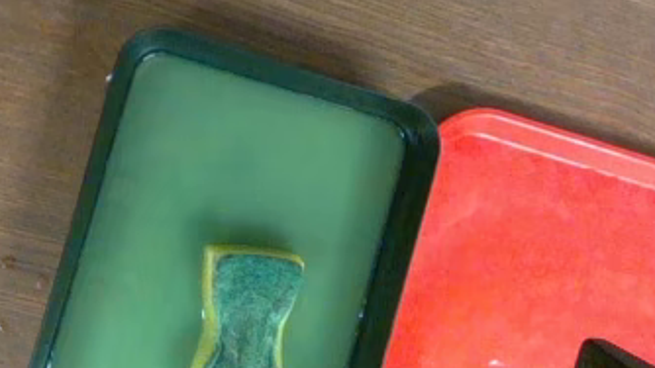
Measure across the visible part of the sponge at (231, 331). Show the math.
Physical span ≈ 4.4 cm
Edges: (203, 327), (280, 339)
Span in pixels = √((280 - 203)² + (339 - 327)²) = 78 px
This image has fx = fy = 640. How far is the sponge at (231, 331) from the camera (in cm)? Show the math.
Depth = focal length × physical span / span in pixels = 640 × 4.4 / 78 = 36.1 cm
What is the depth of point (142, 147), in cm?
37.3
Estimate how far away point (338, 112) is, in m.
0.393
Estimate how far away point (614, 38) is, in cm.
43.7
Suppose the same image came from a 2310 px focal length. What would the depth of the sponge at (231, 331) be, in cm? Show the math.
Depth = focal length × physical span / span in pixels = 2310 × 4.4 / 78 = 130.3 cm
